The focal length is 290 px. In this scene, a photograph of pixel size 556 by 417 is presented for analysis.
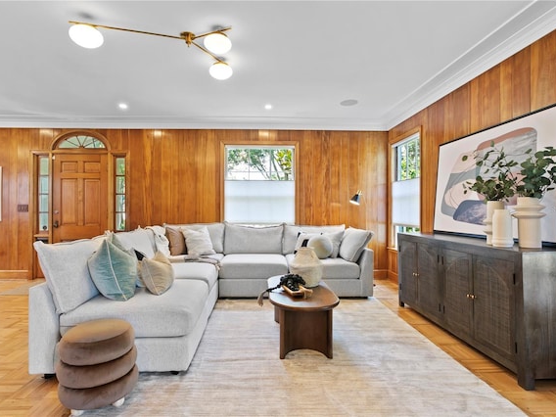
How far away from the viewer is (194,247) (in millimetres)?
4047

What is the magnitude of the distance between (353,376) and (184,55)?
3.11 meters

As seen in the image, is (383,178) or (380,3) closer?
(380,3)

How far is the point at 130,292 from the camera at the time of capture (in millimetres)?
2161

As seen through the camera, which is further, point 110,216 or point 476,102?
point 110,216

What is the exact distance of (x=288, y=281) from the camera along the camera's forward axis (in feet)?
8.18

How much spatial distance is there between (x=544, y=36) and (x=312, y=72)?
1906mm

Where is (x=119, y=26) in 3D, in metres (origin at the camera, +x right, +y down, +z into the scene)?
(-1.30, -1.49, 2.37)

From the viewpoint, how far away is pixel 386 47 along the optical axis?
107 inches

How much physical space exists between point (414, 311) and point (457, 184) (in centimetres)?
149

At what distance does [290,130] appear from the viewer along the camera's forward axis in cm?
497

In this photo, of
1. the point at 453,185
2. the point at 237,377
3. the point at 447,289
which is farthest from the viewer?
the point at 453,185

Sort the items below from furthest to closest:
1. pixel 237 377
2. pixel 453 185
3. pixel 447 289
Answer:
pixel 453 185, pixel 447 289, pixel 237 377

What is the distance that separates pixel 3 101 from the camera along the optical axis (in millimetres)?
3948

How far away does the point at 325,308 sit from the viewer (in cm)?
207

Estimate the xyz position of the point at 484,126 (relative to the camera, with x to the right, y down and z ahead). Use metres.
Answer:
(2.02, -0.80, 2.92)

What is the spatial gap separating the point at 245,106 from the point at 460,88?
2.66 m

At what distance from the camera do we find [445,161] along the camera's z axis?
3.41 m

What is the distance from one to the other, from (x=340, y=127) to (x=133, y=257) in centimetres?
390

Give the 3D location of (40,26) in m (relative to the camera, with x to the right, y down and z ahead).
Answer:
(-1.95, -1.49, 2.35)

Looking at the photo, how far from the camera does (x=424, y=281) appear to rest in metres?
3.04

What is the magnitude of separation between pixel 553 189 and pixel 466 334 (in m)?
1.29

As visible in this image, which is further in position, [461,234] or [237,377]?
[461,234]
